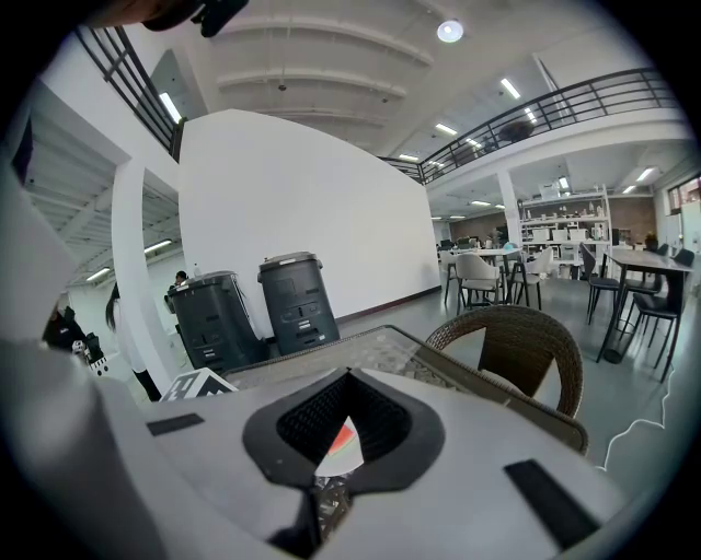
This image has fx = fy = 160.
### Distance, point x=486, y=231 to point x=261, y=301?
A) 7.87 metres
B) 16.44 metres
A

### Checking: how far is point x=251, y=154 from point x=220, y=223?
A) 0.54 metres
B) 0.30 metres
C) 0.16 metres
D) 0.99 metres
D

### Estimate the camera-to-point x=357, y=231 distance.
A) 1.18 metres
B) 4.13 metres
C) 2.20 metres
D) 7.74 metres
C

